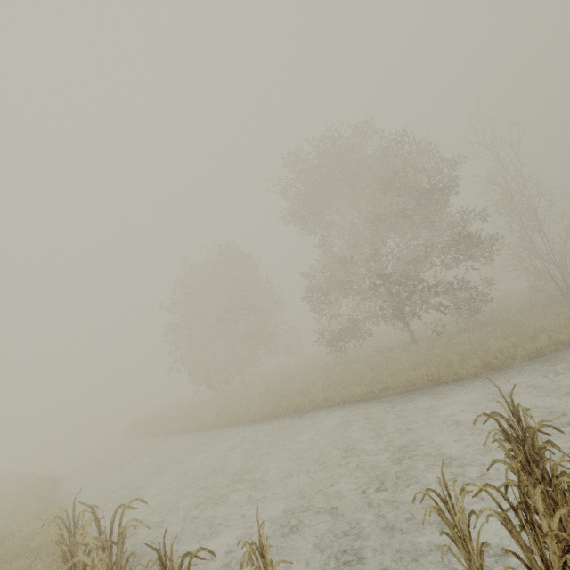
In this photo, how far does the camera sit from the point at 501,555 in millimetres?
3908

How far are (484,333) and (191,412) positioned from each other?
69.9ft

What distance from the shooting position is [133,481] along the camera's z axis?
12477 millimetres

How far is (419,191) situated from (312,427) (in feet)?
44.5

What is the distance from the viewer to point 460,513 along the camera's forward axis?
3676 mm

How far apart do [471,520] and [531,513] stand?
8.15 ft

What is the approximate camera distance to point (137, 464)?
1505cm

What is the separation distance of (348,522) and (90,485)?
567 inches

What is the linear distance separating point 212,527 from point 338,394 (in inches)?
326

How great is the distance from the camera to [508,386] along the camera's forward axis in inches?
366

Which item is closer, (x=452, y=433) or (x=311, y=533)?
(x=311, y=533)

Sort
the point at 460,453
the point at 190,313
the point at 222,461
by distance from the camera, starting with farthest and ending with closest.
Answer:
the point at 190,313 → the point at 222,461 → the point at 460,453

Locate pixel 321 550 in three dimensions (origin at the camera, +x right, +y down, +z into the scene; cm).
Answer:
(64, 470, 504)

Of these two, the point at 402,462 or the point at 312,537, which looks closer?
the point at 312,537

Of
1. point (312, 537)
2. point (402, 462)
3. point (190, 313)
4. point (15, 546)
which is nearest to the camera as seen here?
point (312, 537)

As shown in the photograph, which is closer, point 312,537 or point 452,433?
point 312,537

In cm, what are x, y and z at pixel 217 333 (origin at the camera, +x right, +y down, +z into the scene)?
(-630, 455, 2669)

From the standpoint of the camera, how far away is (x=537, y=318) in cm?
1593

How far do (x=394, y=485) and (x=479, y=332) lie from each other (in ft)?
43.9

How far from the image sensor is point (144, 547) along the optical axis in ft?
22.6

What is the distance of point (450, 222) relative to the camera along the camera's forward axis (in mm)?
17719

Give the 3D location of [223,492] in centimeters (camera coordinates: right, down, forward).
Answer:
(-185, 627, 862)

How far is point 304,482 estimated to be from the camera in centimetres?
767
